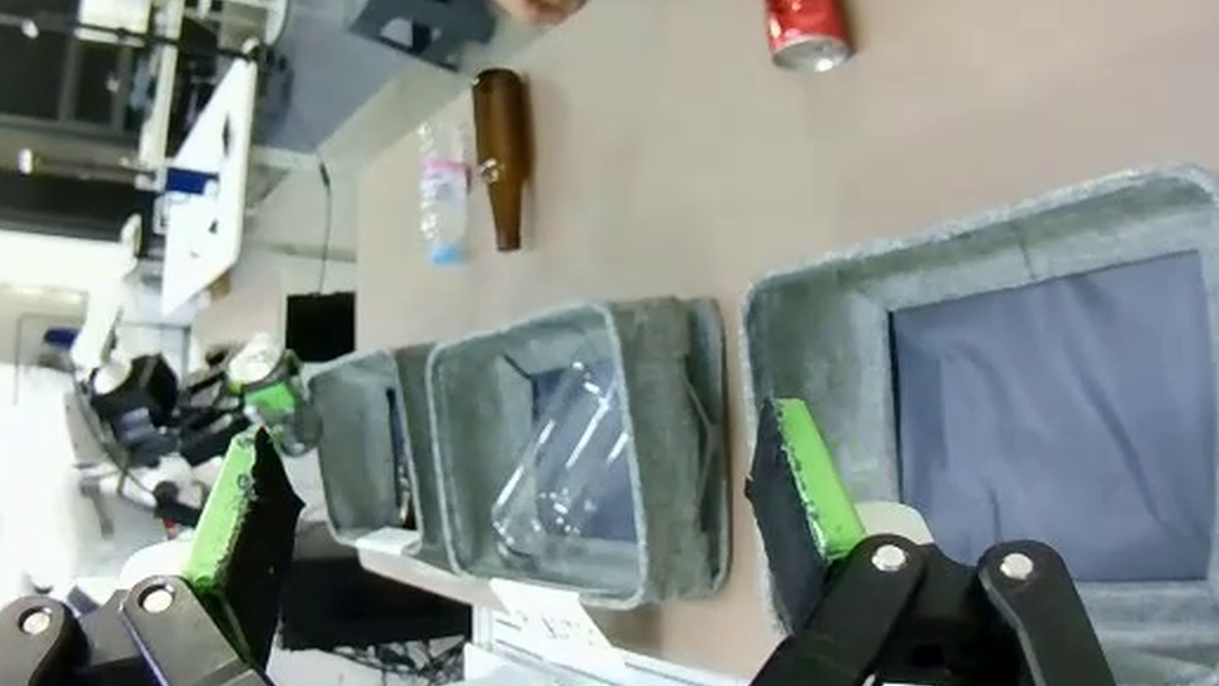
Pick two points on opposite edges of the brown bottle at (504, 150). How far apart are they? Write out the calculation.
Actual size ≈ 19.0 cm
Edges: (497, 68), (513, 249)
Size in the image = √((513 − 497)² + (249 − 68)²) = 182 px
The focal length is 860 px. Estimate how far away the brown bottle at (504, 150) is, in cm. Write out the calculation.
Depth = focal length × actual size / size in the image = 860 × 19.0 / 182 = 89.8 cm
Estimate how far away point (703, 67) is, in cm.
66.0
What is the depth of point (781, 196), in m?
0.58
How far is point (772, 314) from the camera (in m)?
0.47
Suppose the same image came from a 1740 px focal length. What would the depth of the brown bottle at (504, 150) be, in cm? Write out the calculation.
Depth = focal length × actual size / size in the image = 1740 × 19.0 / 182 = 181.6 cm
